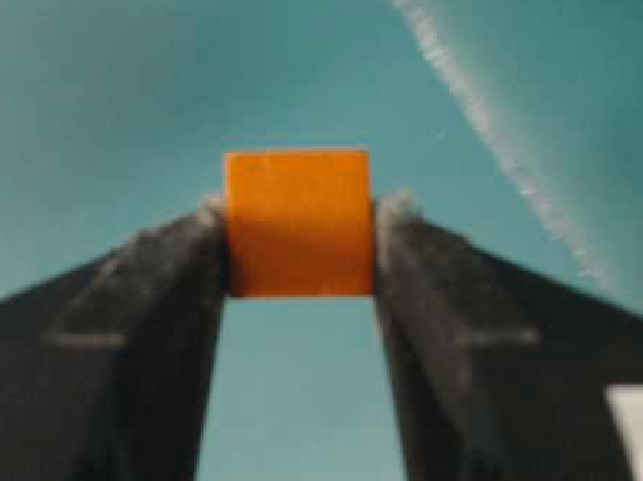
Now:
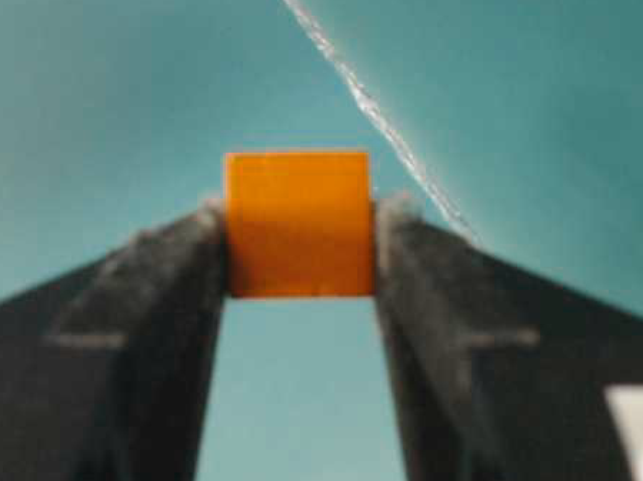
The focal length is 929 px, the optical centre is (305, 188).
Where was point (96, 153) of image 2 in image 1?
[165, 90]
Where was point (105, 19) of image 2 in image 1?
out of view
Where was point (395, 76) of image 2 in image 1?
[462, 28]
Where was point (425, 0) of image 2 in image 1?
out of view
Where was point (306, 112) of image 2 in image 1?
[373, 60]
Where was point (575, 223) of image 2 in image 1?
[637, 177]
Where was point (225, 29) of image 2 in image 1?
out of view
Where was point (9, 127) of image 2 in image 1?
[81, 61]
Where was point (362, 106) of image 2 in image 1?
[428, 57]
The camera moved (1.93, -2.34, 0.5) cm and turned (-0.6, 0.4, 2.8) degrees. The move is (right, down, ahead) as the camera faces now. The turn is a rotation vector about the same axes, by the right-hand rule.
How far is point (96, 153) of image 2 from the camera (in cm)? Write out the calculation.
Match in image 1: (165, 90)
Lens distortion: small
Corrected for the turn = (165, 90) rotated by (0.6, -0.4, -2.8) degrees = (153, 87)
Parallax in y = 87 − 153 = -66 px
Pixels from centre = 87 − 188 = -101 px
Depth = (focal length × move down − pixels from centre × move ahead) / parallax = (929 × (-2.34) − (-101) × 0.5) / (-66) = (-2173.86 − (-50.5)) / (-66) = -2123.36 / (-66) = 32.2 cm
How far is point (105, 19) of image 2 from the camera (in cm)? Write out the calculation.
Match in image 1: out of view, so can't triangulate
Depth ≈ 33.0 cm
